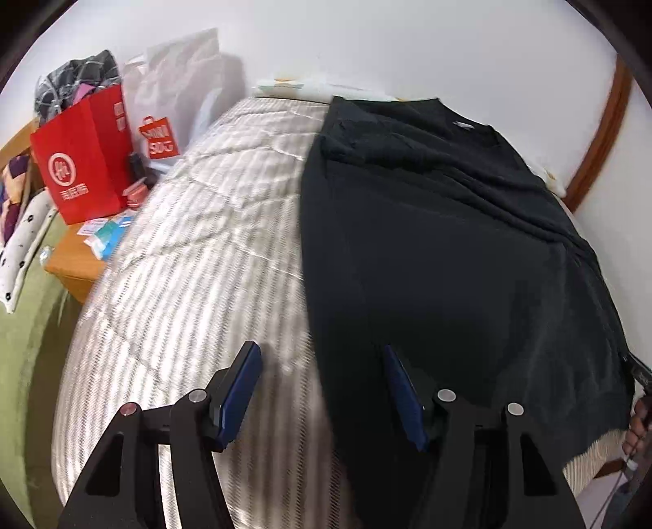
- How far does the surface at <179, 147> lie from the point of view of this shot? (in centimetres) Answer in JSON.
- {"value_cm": 36.9}
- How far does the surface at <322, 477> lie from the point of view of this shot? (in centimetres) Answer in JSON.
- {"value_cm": 9.4}
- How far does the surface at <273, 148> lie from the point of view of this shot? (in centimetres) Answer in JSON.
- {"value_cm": 25.8}
